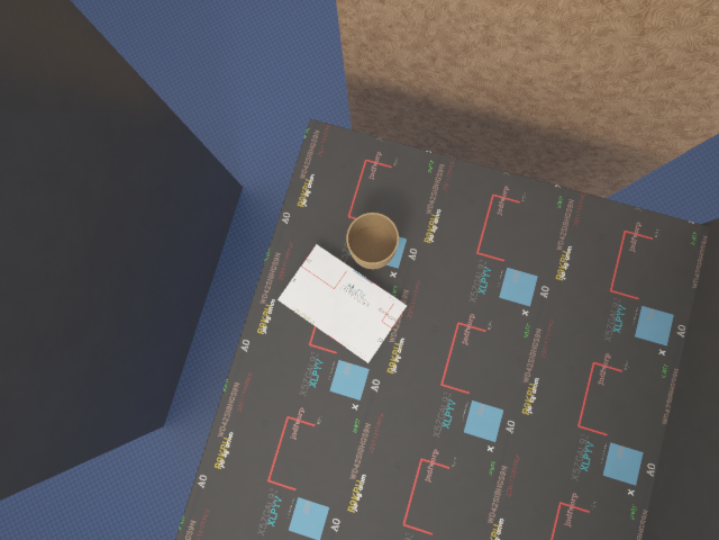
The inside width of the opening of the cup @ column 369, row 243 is 0.078 metres.
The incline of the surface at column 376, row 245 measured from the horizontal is 0 degrees.
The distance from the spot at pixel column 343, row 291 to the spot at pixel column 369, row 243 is 0.098 metres.
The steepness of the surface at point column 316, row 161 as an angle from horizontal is 0 degrees.
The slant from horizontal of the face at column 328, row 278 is 0 degrees.
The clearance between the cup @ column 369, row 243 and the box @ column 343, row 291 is 0.013 metres.
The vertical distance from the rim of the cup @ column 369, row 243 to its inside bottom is 0.075 metres.
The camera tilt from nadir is 7 degrees.
